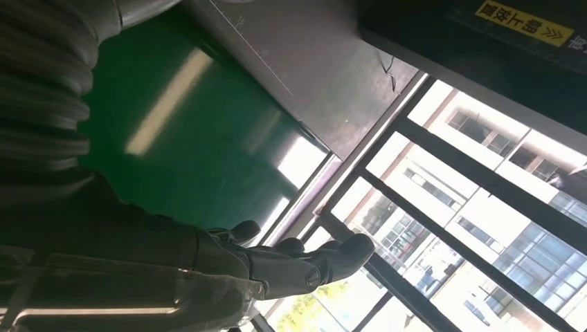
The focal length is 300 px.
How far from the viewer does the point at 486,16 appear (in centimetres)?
29.8

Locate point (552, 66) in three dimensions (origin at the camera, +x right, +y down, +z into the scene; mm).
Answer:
(237, -94, 269)

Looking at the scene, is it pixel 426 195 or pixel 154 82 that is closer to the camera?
pixel 154 82

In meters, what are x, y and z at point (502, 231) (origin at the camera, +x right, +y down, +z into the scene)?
(1.288, 0.379, 1.811)

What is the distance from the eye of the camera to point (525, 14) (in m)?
0.285

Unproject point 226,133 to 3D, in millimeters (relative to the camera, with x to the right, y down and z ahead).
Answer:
(-78, -42, 350)

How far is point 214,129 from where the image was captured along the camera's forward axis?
331 mm

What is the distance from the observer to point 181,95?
27.1cm

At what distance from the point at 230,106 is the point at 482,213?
2.022 m

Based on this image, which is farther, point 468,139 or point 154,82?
point 468,139

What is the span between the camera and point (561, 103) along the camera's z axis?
0.261 meters

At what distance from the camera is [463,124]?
76.97 inches

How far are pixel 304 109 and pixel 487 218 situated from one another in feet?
6.316

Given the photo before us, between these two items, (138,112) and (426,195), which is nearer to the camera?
(138,112)

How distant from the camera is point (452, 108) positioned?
197.5cm

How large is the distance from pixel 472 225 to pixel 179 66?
209.1 centimetres

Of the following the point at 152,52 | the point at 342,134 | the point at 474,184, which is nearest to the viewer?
the point at 152,52

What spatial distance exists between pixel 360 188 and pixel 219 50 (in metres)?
1.935

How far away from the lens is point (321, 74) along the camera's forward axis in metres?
0.373

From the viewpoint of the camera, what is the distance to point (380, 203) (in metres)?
2.081

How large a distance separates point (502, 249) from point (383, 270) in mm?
726

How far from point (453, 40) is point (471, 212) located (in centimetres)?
190.3

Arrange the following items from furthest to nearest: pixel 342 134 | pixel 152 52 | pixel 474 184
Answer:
pixel 474 184, pixel 342 134, pixel 152 52
